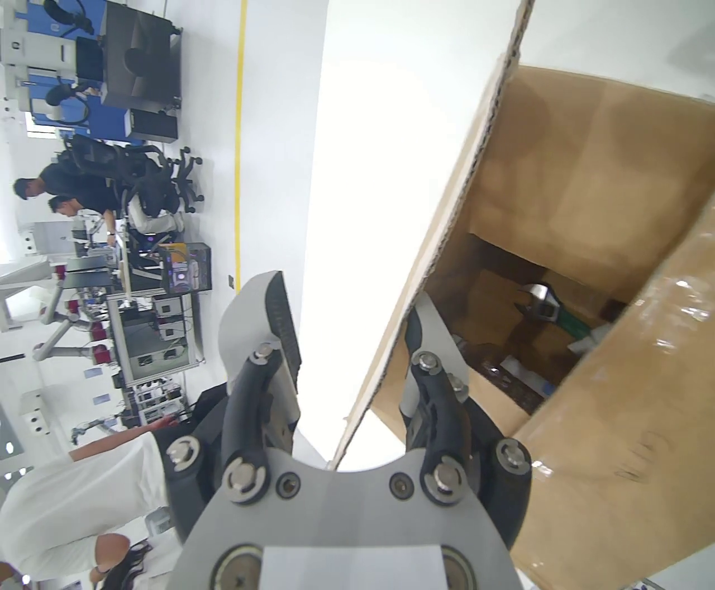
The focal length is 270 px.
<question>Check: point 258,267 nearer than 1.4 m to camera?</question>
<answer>No.</answer>
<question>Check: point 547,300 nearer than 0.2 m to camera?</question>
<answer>No.</answer>
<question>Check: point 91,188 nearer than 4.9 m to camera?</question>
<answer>Yes.</answer>
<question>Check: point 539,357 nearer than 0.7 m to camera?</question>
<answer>Yes.</answer>
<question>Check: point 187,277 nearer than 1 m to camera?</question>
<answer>No.</answer>
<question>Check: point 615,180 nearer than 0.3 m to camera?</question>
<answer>Yes.</answer>
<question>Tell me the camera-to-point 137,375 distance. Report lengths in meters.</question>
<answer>3.01</answer>
